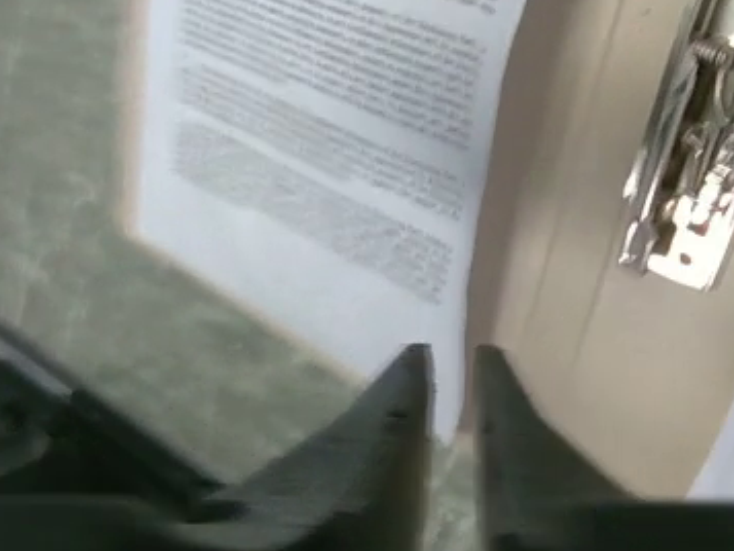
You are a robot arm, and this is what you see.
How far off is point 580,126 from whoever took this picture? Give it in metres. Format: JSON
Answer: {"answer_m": 0.249}
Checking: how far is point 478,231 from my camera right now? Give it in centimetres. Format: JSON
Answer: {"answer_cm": 28.4}
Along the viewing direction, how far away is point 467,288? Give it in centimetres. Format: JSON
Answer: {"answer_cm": 29.3}
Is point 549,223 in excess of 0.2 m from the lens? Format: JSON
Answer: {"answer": true}
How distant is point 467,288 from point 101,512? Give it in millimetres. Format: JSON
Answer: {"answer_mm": 259}
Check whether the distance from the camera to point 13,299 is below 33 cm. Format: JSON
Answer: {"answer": false}
